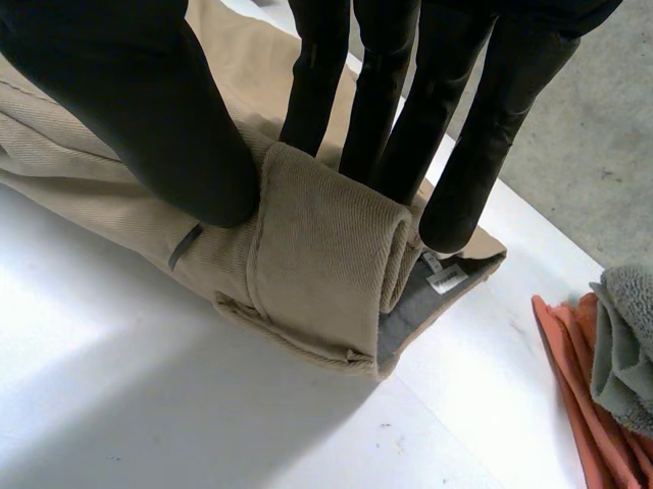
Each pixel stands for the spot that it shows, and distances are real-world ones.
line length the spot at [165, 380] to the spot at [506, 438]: 0.21 m.
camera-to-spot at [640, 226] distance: 0.60 m.
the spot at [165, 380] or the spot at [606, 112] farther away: The spot at [606, 112].
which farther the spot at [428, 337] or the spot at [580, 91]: The spot at [580, 91].
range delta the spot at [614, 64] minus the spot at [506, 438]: 0.31 m.
